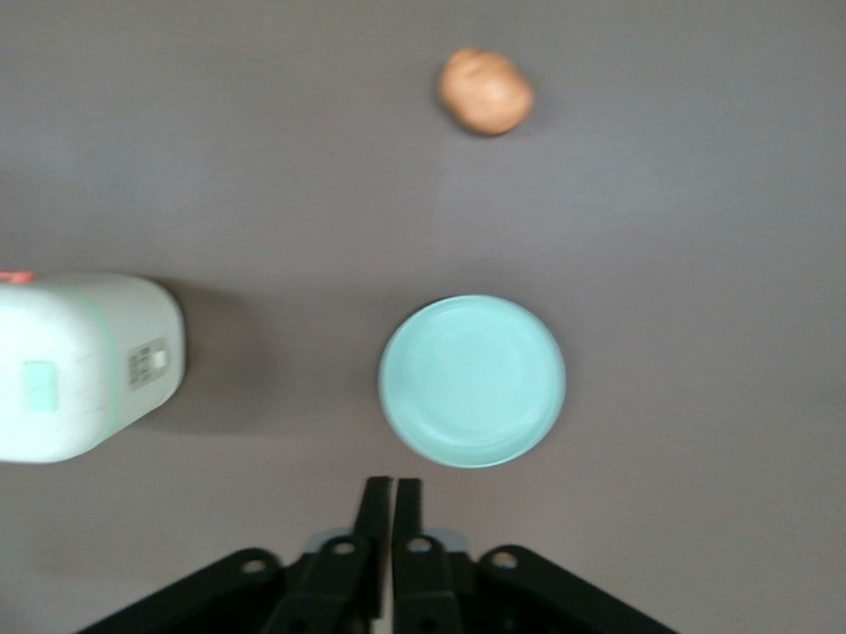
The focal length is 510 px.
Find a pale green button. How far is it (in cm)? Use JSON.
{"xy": [40, 373], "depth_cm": 42.8}
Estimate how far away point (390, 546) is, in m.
0.175
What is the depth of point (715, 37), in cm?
51.4
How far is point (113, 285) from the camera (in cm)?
50.6
